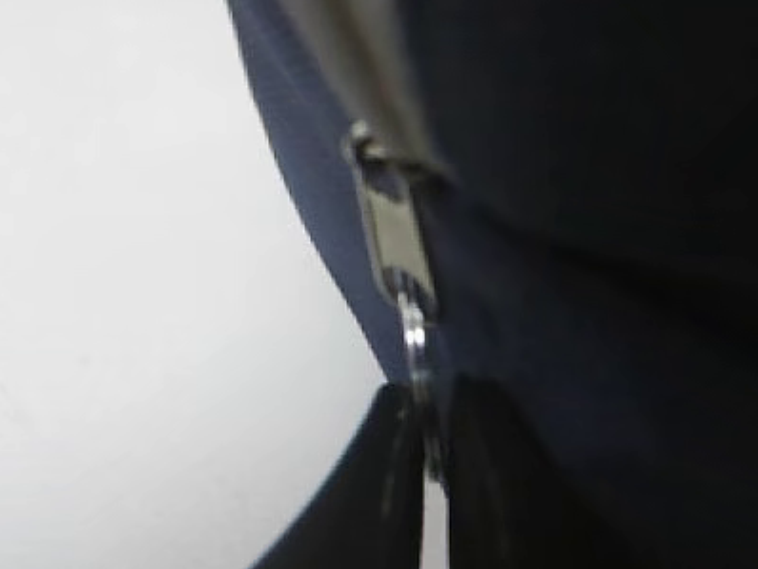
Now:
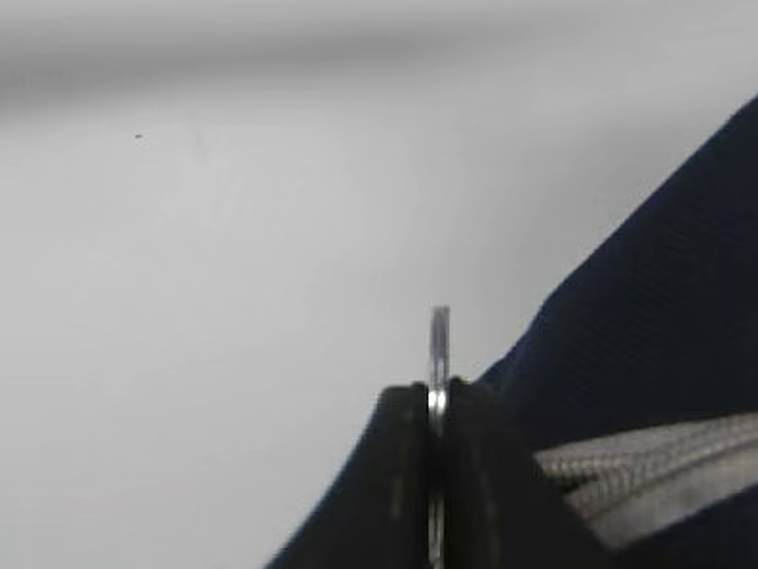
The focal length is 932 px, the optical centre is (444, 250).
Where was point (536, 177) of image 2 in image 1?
out of view
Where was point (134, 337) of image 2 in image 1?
out of view
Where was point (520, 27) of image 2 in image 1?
out of view
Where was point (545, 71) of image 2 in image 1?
out of view
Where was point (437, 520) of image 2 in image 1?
on the gripper
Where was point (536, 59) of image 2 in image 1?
out of view
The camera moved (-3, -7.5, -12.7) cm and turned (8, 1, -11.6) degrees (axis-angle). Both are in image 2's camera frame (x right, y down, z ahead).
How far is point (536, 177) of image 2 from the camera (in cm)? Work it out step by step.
Same point in image 1: out of view, so can't triangulate
Depth by eye ≈ 46.6 cm
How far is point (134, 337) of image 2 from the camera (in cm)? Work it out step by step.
Same point in image 1: out of view, so can't triangulate
Depth by eye ≈ 38.2 cm
